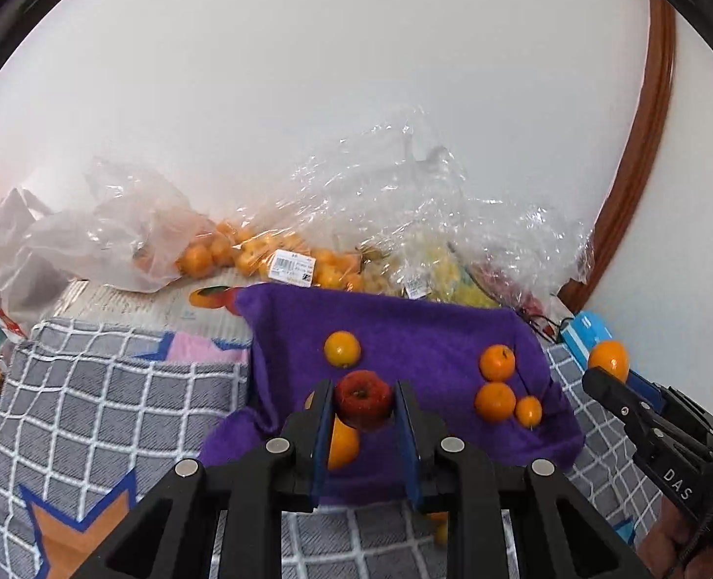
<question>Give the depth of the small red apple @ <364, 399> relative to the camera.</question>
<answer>around 10.6 centimeters</answer>
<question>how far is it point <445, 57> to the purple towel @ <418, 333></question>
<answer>around 38.1 centimeters</answer>
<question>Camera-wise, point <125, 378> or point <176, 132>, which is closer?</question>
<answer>point <125, 378></answer>
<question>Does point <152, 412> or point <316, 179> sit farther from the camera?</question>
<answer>point <316, 179></answer>
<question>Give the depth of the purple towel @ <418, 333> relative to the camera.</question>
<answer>around 34.6 centimeters</answer>
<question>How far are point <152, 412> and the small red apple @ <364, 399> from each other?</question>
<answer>around 19.8 centimeters</answer>
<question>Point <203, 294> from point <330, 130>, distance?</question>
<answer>around 26.2 centimeters</answer>
